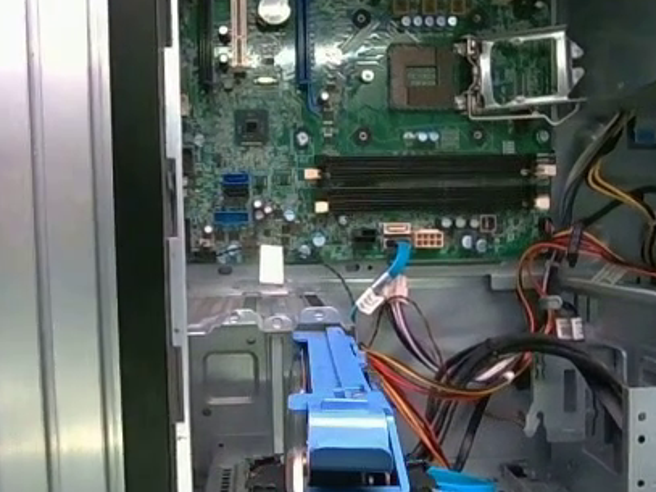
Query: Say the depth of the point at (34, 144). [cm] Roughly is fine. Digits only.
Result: 40
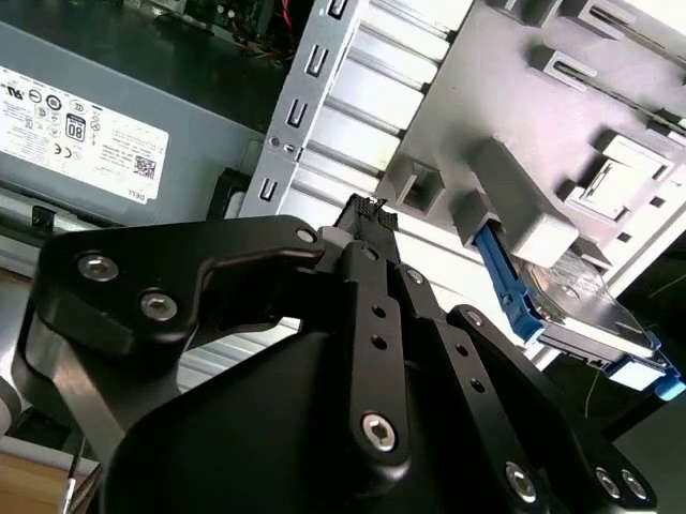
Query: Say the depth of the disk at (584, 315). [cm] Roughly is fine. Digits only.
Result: 26
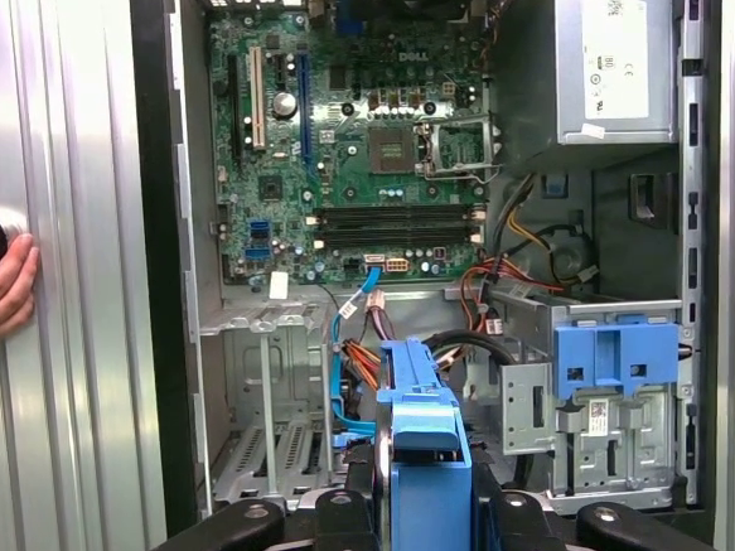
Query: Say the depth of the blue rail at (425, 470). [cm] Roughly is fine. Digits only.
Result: 13
